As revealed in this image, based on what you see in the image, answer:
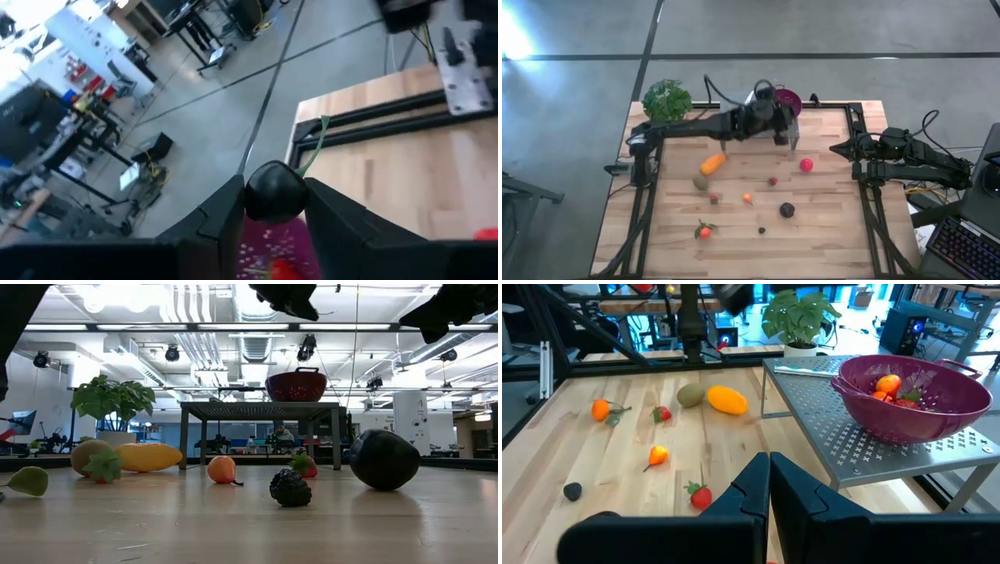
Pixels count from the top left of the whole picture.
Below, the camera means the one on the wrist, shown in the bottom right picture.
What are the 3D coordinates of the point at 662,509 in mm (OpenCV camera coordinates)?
(-128, 130, 375)

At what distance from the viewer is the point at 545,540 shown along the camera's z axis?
0.334m

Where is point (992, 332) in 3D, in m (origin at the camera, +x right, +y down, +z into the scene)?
(2.954, -1.090, 3.045)

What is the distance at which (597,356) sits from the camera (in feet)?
2.740

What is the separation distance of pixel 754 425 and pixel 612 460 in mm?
284

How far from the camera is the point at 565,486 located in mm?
386

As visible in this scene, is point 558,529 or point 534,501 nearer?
point 558,529

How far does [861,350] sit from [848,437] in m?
3.291

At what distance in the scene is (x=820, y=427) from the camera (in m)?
0.325

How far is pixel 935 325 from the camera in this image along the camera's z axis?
3.070 m

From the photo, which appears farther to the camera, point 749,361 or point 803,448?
point 749,361

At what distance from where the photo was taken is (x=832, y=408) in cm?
36.0

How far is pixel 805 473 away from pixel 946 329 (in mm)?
3975

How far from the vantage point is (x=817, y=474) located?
0.439m

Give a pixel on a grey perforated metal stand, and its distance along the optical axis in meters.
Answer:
[837,443], 0.299 meters

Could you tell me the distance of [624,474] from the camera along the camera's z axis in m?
0.429

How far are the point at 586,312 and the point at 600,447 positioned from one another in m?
1.541

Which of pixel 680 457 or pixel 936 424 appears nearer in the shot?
pixel 936 424
